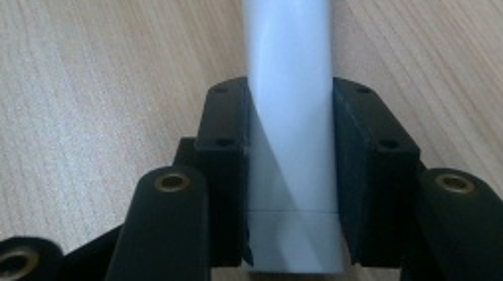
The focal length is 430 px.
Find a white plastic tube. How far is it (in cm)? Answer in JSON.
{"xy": [288, 68], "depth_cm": 8.9}
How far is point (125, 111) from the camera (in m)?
0.116
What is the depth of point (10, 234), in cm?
10.3
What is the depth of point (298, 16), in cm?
9.1
